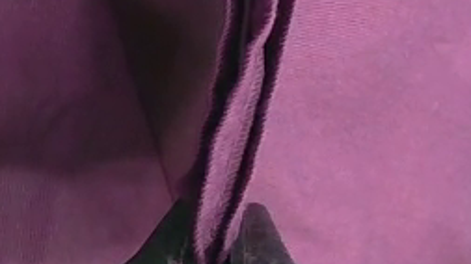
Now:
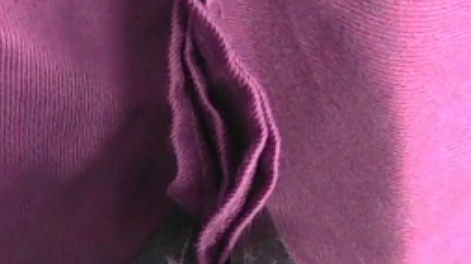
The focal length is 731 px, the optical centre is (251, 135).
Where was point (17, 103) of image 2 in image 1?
out of view
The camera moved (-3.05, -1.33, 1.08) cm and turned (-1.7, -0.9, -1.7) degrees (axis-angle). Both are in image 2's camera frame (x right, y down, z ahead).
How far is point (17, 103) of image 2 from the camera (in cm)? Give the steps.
Same point in image 1: out of view, so can't triangulate
Depth ≈ 11.2 cm
